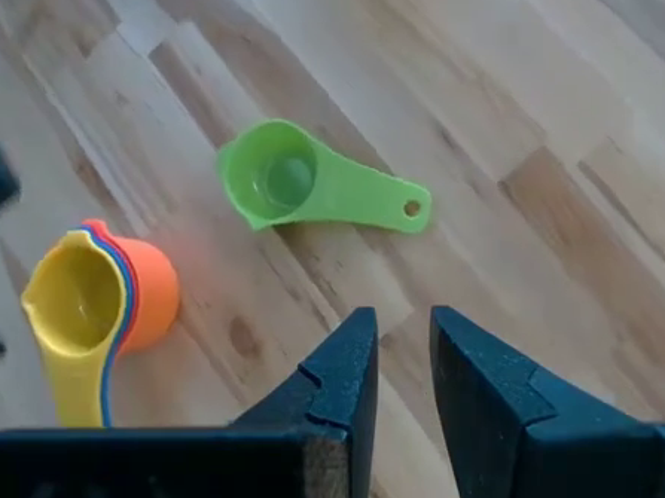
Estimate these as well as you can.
Let me know the depth of the surface at (570, 228). -> Maybe 28.3 cm.
From the surface at (295, 338), how far is the surface at (600, 186)? -> roughly 21.7 cm
distance from camera to the surface at (528, 73)? -> 29.6 cm from the camera.
Please tell me the depth of the surface at (600, 186) as seen from the camera. -> I'd say 27.9 cm.
How far apart, point to point, are the surface at (528, 73) and the surface at (100, 97)? -> Estimated: 32.4 cm.
Check if the surface at (72, 311) is closer to camera than the surface at (100, 97). (yes/no) -> Yes.
please estimate depth for the surface at (124, 8) -> Depth: 39.2 cm.
